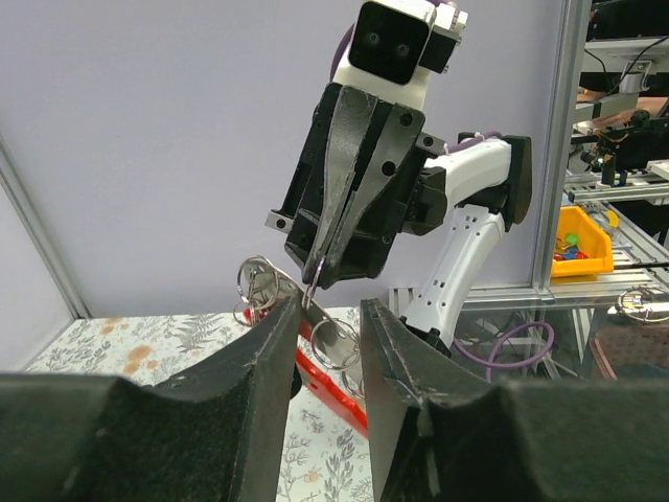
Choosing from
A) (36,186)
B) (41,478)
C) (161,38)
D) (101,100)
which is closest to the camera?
(41,478)

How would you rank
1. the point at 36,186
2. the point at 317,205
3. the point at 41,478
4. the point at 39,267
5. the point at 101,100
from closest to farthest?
the point at 41,478 < the point at 317,205 < the point at 101,100 < the point at 36,186 < the point at 39,267

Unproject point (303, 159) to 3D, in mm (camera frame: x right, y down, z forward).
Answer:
(-20, -58, 243)

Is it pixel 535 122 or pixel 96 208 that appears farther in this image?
pixel 96 208

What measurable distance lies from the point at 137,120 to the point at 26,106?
0.209m

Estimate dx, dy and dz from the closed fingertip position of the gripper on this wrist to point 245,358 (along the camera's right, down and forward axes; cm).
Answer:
(-1.6, 0.3, -6.2)

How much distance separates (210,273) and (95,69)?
1.417 feet

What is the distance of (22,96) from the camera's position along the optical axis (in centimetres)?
73.0

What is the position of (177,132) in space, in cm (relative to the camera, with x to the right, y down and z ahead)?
(-29.3, -22.8, 74.0)

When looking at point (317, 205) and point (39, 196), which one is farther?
point (39, 196)

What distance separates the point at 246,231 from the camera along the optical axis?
32.67 inches

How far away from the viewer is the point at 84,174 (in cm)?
79.6

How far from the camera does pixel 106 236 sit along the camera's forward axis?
86.3 centimetres

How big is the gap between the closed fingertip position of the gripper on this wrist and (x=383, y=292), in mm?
735

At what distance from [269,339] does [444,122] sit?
67.0 cm

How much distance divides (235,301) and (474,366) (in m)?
0.525

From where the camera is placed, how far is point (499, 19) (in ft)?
1.989

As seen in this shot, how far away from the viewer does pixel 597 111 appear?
2.510 ft

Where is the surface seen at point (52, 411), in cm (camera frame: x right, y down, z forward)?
(-2.2, 1.2, 3.2)

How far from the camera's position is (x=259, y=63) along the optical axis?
2.204 feet

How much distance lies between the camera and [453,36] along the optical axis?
225mm

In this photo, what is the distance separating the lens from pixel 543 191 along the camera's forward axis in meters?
0.719

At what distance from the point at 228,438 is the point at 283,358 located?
0.053 metres

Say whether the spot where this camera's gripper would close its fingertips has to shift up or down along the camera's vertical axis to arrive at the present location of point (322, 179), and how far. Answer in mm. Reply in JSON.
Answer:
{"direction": "up", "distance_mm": 64}

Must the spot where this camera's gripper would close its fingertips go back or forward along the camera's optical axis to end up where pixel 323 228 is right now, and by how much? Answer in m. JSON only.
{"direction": "forward", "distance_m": 0.035}

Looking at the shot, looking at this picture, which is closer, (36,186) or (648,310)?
(648,310)

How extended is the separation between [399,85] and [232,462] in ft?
0.758
